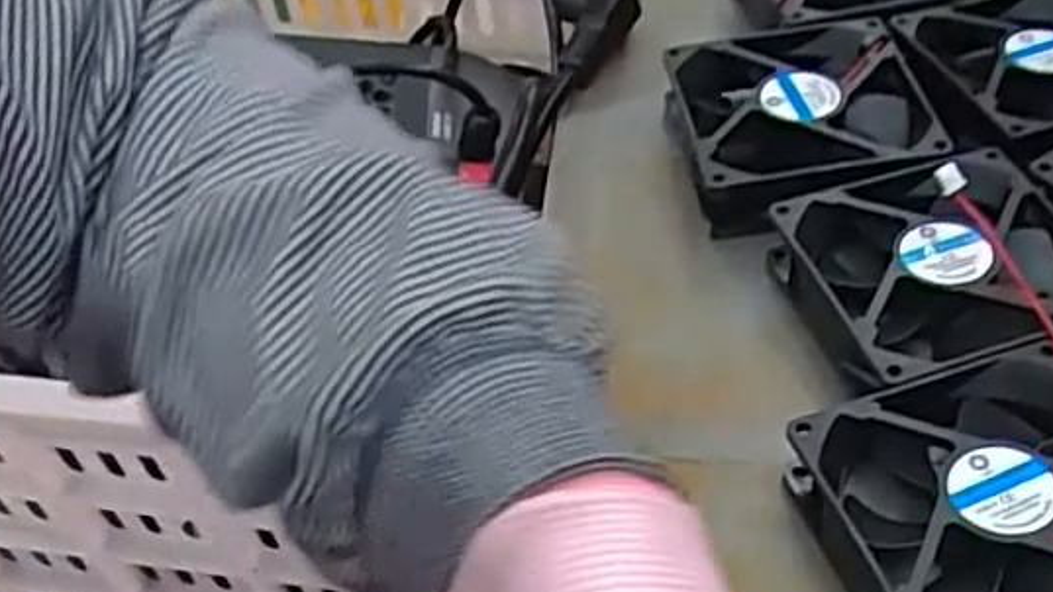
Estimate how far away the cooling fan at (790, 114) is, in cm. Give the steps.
Opposite edges: (680, 154), (906, 61)
Physical size ≈ 9.7 cm
Size in the image = √((906 - 680)² + (154 - 61)²) = 244 px
Focal length ≈ 1140 px
Distance = focal length · physical size / size in the image = 1140 · 9.7 / 244 = 45.3 cm
